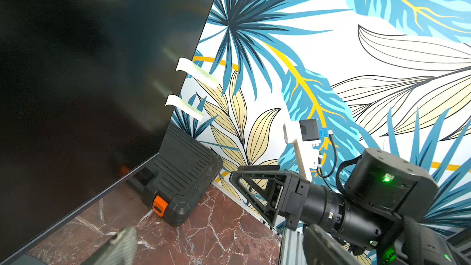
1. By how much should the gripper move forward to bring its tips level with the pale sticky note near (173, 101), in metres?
About 0.236 m.
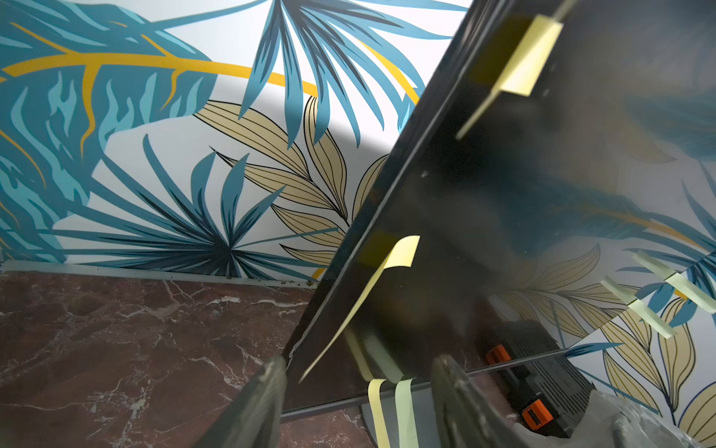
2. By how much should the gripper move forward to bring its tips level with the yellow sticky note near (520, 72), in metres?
About 0.034 m.
